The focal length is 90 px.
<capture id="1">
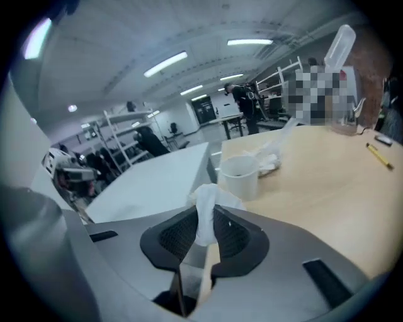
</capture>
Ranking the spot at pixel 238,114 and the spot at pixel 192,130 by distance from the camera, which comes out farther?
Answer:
It's the spot at pixel 192,130.
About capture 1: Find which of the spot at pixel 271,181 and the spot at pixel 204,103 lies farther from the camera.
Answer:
The spot at pixel 204,103 is the farther one.
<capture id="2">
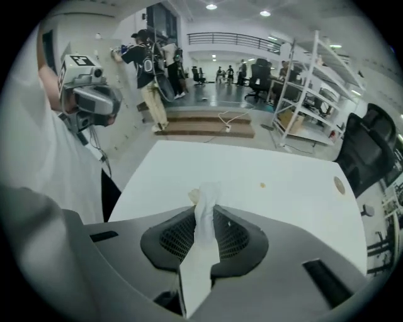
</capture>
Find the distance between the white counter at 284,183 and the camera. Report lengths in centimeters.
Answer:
It's roughly 14 cm from the lens.
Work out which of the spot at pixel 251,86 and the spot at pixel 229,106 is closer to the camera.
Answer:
It's the spot at pixel 229,106.
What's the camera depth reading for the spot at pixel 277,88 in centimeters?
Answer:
The depth is 184 cm.
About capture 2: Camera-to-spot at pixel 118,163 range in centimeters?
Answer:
It's roughly 123 cm from the lens.
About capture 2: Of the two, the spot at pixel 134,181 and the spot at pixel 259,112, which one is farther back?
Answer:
The spot at pixel 259,112 lies farther out.
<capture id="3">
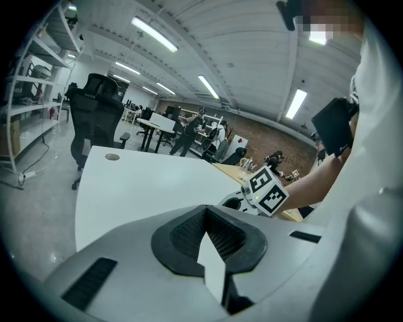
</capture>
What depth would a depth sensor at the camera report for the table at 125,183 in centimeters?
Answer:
That's 22 cm.
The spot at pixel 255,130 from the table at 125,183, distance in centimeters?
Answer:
~421 cm
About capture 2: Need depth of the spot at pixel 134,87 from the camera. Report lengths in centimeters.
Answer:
It's 138 cm away.
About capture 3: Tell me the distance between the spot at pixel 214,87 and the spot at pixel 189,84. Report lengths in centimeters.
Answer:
About 132 cm.
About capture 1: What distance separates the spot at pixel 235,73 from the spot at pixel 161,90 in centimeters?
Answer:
About 376 cm, straight-line.
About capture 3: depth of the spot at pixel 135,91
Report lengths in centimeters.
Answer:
That's 388 cm.
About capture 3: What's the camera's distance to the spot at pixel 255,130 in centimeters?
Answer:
I'd say 352 cm.
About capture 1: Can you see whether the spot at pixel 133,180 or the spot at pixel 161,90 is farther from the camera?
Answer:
I'd go with the spot at pixel 161,90.
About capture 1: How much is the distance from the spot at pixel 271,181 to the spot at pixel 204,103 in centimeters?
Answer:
Best guess: 579 cm.
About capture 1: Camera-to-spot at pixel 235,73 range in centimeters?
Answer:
It's roughly 376 cm from the lens.
